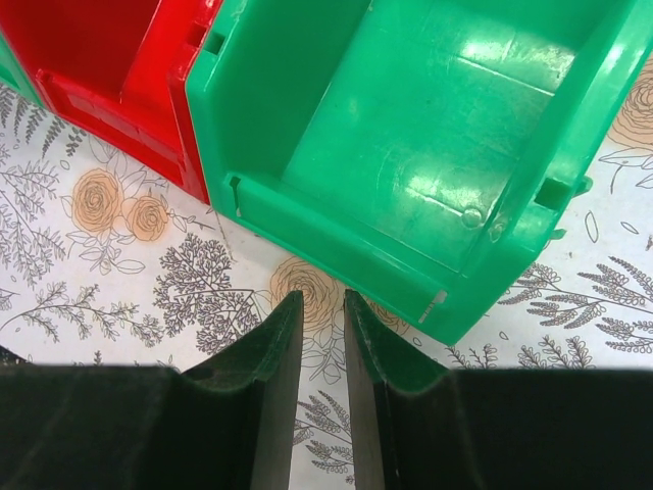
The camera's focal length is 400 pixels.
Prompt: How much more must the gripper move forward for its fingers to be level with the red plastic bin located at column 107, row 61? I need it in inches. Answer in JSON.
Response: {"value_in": 5.5}

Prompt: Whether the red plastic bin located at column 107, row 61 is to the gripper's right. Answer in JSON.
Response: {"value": false}

